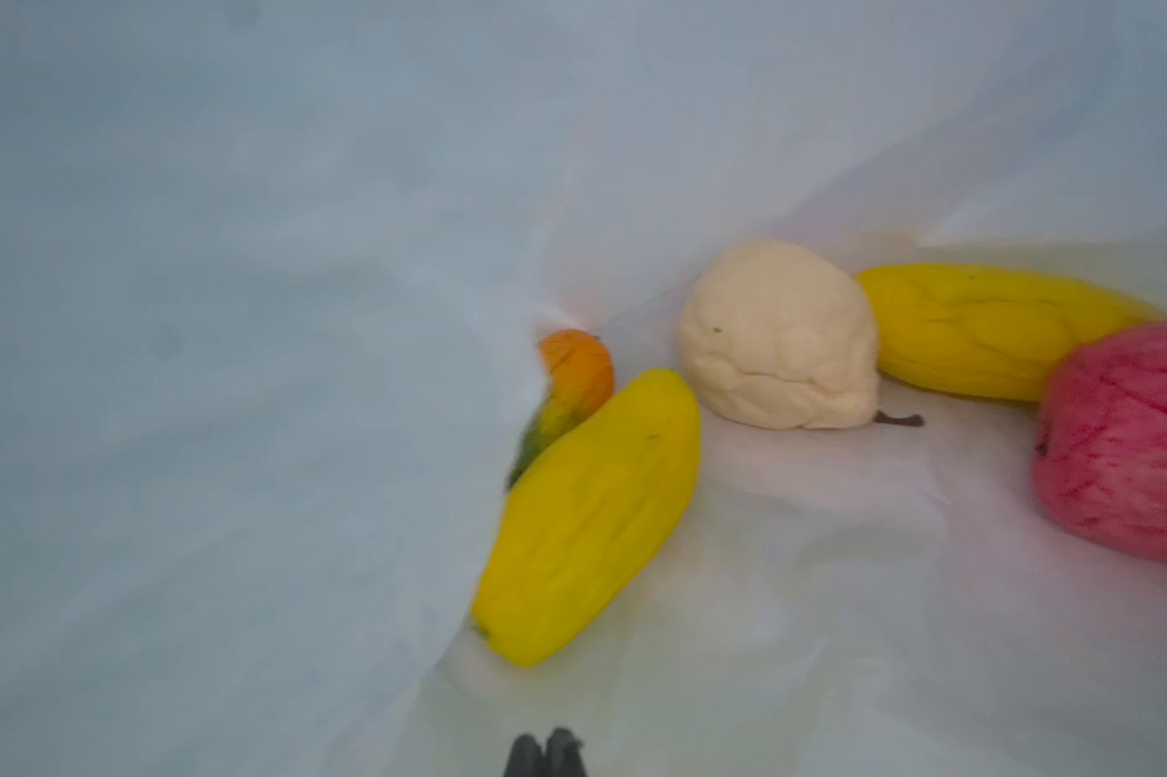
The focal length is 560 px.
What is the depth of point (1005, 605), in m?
0.190
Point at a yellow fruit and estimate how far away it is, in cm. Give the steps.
Pixel: (600, 497)
Edges: (479, 629), (695, 400)
Size in pixels = sqrt((695 - 479)**2 + (629 - 400)**2) = 315 px
Actual size ~ 11.4 cm
Depth = focal length * actual size / size in pixels = 560 * 11.4 / 315 = 20.3 cm
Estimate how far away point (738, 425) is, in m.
0.261
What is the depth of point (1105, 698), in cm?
16.8
